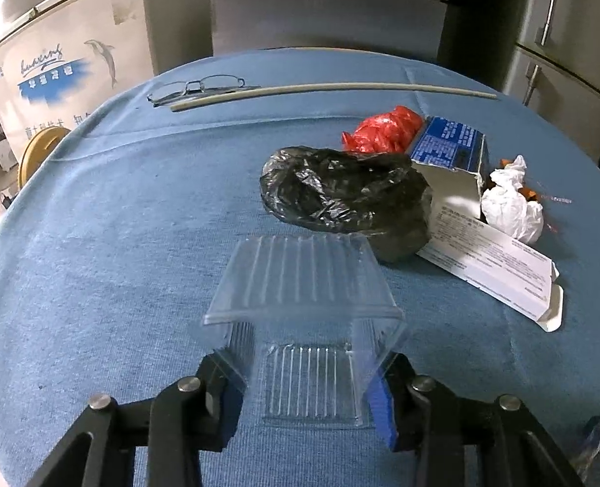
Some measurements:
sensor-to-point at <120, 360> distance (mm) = 134
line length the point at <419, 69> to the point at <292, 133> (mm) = 407
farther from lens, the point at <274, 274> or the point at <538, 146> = point at <538, 146>
